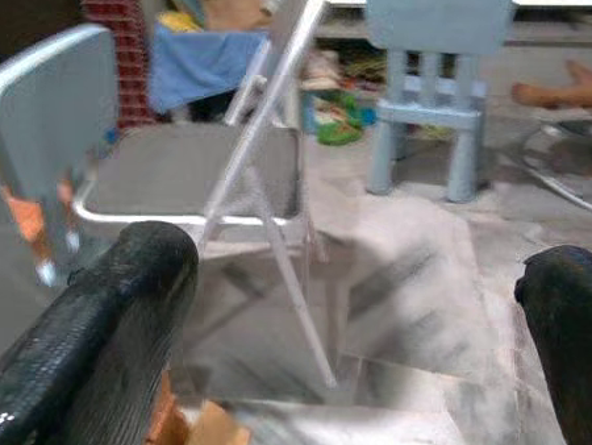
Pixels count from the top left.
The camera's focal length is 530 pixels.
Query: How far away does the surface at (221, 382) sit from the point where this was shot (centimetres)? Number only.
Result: 103.3
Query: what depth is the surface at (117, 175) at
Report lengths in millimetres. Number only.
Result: 898
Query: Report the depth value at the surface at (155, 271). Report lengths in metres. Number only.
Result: 0.085
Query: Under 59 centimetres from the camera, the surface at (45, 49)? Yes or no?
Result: No
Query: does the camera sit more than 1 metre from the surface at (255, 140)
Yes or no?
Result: No
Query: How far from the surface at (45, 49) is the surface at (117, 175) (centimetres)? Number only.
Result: 21.8
